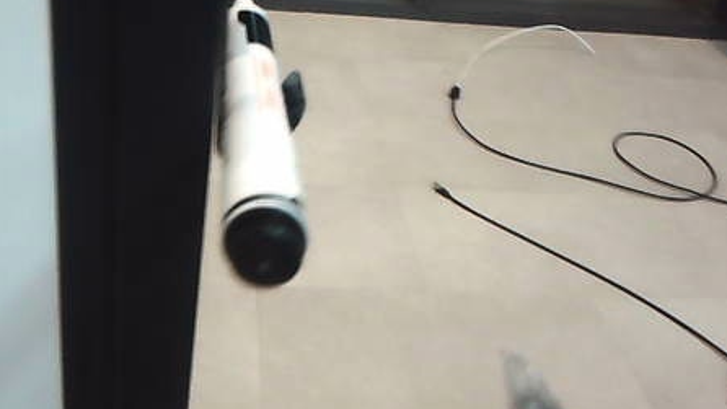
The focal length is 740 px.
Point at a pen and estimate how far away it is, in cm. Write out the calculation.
Location: (258, 142)
Opposite edges: (219, 143), (293, 141)
Size in pixels = sqrt((293 - 219)^2 + (143 - 141)^2) = 74 px
True size ≈ 1.6 cm
Depth = focal length * true size / size in pixels = 740 * 1.6 / 74 = 16.0 cm
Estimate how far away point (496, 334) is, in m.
1.26
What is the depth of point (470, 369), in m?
1.19
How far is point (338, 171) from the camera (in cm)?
163.5
